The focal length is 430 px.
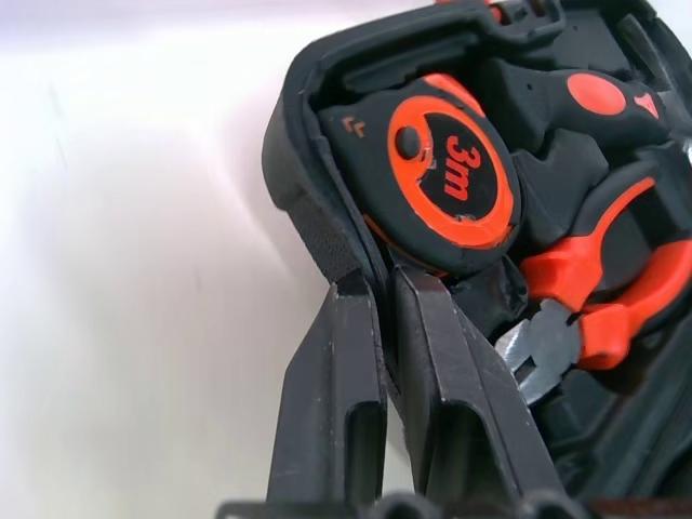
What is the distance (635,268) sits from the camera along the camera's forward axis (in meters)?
0.120

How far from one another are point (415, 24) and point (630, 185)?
0.250ft

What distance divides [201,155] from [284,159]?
91 millimetres

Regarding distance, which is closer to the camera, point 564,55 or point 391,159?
point 391,159

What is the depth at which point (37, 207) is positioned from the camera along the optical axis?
13.2 cm

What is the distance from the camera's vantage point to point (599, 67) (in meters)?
0.133

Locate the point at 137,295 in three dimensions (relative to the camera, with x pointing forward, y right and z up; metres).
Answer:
(0.128, -0.062, -0.010)

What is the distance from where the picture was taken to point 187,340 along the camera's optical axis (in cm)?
12.5

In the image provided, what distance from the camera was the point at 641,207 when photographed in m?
0.125

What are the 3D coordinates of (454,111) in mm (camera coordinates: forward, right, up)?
(100, 26, 35)

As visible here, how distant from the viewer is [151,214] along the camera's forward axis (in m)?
0.142

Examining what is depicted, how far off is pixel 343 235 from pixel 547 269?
58mm

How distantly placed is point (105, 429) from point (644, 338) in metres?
0.145

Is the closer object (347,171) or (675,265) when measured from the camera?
(347,171)

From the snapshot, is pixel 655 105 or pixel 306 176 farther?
pixel 655 105

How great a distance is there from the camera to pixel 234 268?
14.0 centimetres

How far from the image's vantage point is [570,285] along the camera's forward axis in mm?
104
